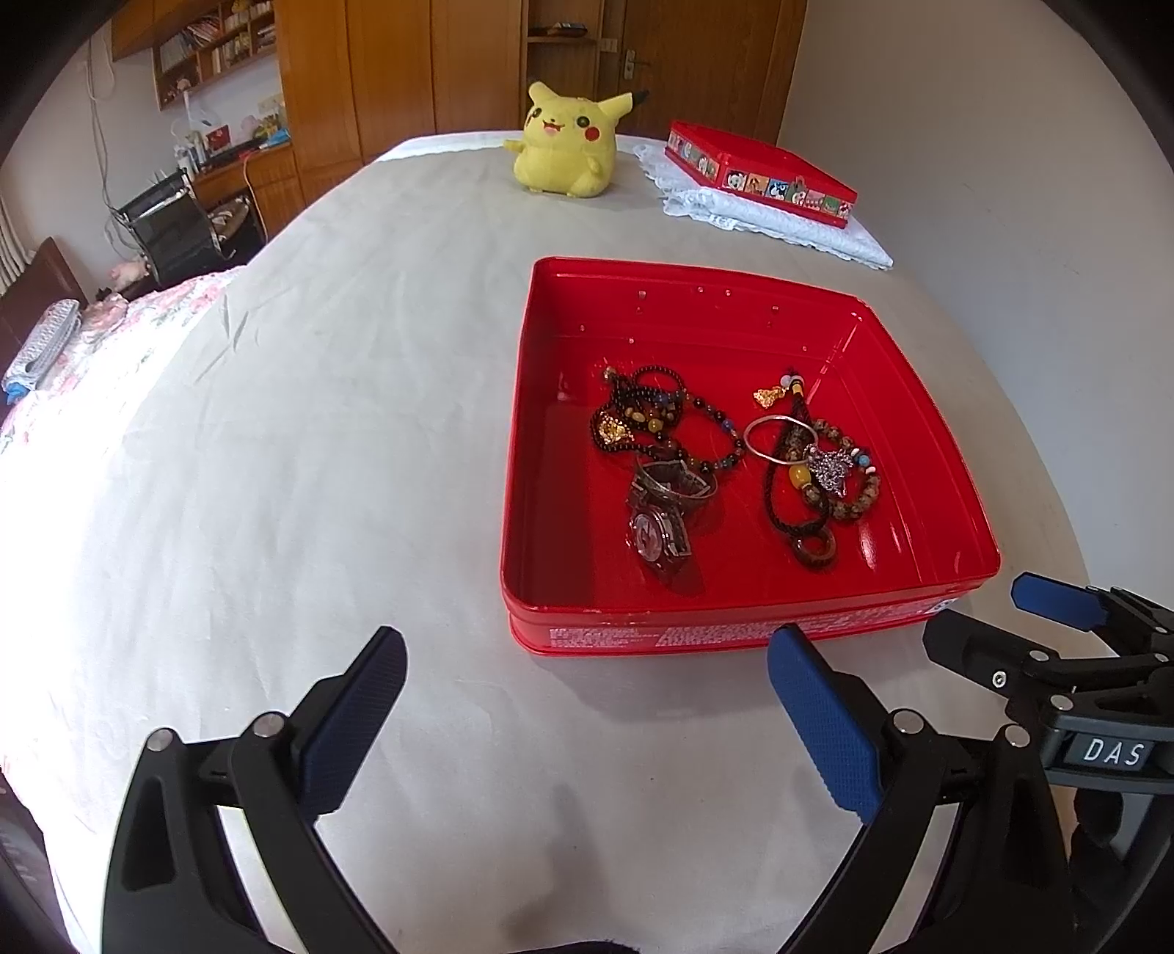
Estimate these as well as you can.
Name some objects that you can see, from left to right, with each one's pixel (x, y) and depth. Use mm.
- white cloth: [318, 464], 244 mm
- yellow Pikachu plush toy: [567, 147], 409 mm
- red box: [572, 583], 219 mm
- white cloth: [683, 197], 477 mm
- red box: [743, 167], 446 mm

